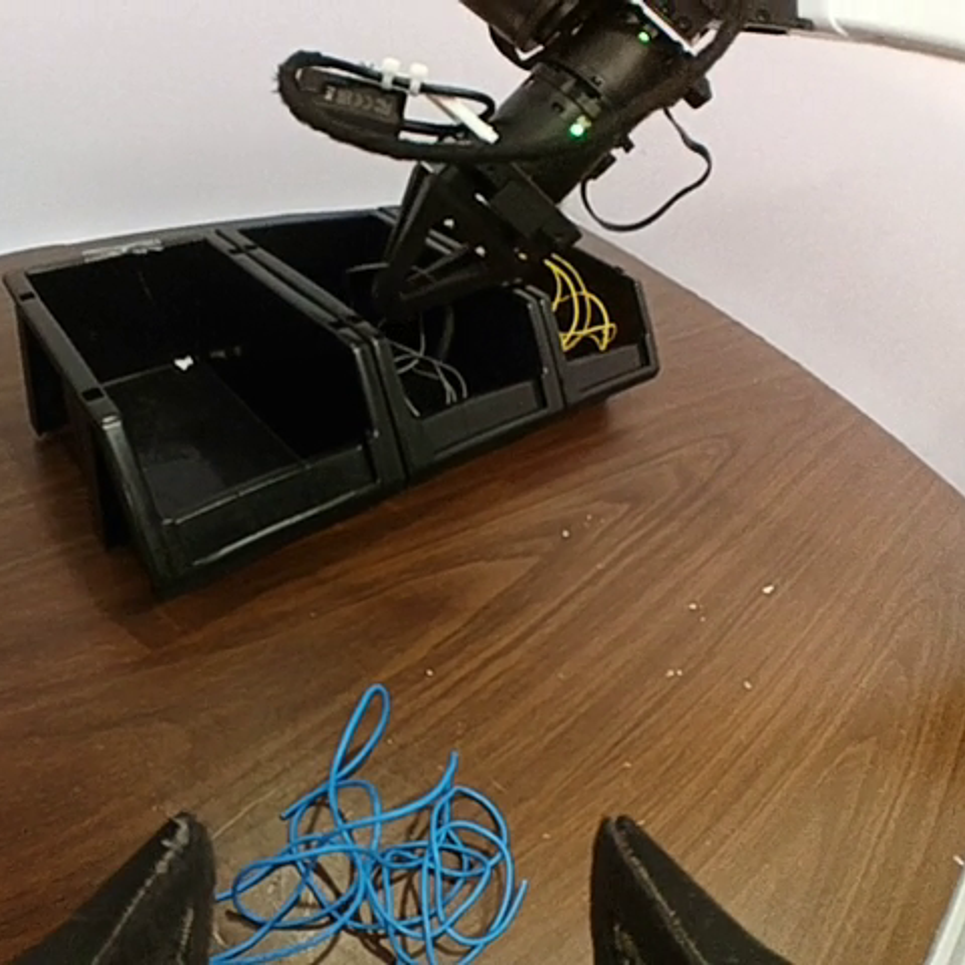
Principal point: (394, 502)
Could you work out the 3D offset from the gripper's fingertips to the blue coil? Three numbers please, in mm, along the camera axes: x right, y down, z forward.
(18, 68, 110)
